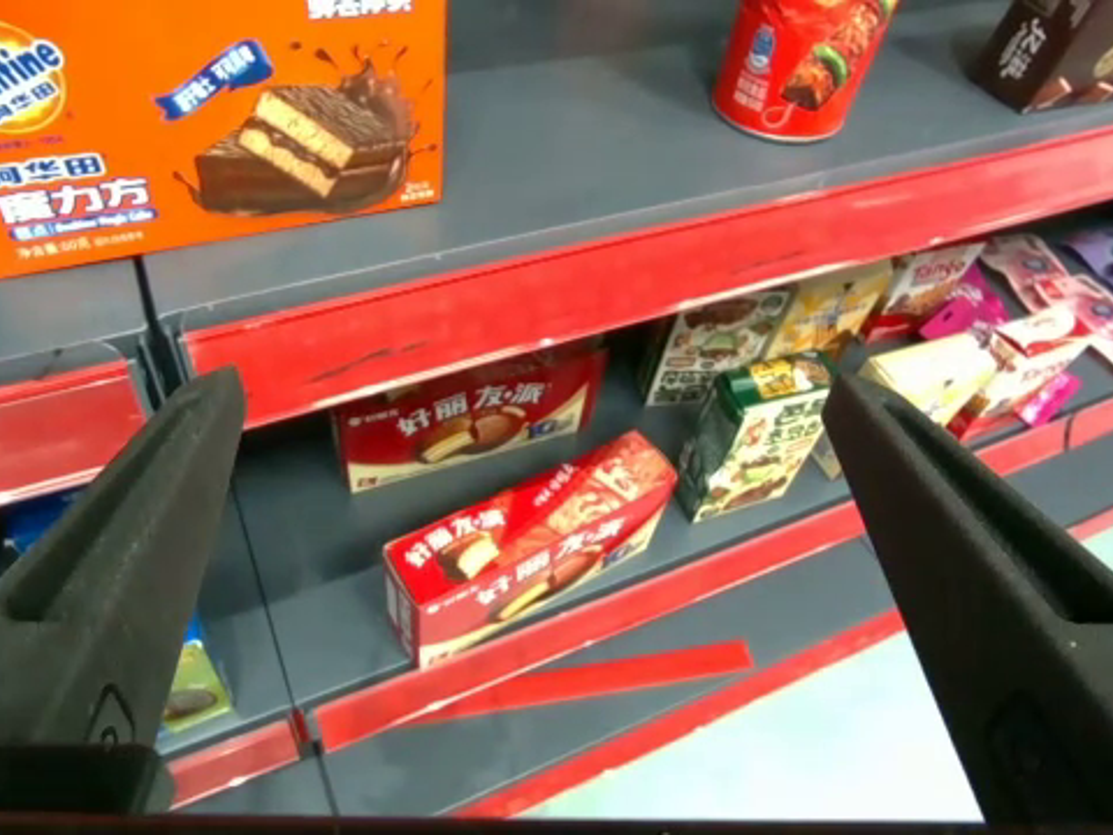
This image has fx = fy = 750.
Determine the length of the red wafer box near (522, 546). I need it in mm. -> 260 mm
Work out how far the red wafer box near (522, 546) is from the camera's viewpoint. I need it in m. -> 0.582 m
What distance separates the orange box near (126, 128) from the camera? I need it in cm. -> 26.7 cm
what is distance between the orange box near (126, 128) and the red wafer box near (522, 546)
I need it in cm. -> 40.7 cm
